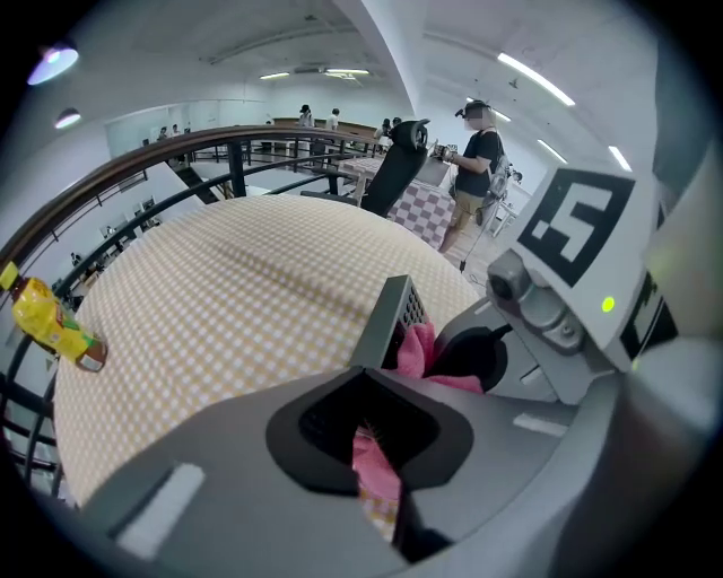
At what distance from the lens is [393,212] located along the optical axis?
1687 mm

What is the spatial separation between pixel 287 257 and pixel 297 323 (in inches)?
7.22

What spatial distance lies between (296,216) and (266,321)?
0.400 m

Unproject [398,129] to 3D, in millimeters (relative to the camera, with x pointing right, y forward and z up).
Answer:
(239, 854, 1012)

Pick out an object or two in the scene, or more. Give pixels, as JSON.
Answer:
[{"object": "yellow bottle", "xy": [57, 327]}, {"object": "railing", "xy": [226, 146]}]

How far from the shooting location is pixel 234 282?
0.312 metres

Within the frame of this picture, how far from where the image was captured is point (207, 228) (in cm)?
40.6

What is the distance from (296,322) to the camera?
0.962 ft

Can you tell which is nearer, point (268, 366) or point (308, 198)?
point (268, 366)

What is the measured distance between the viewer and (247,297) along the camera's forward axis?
0.982 feet

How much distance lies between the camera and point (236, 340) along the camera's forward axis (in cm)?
24.2

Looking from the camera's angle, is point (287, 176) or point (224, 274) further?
point (287, 176)

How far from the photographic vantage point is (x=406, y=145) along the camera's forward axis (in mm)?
827

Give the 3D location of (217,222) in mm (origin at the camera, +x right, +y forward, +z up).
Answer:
(-464, 432, 201)

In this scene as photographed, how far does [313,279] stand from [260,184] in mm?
5151

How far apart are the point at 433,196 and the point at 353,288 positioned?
1544 millimetres

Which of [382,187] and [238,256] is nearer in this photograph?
[238,256]

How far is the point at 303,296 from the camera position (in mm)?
334
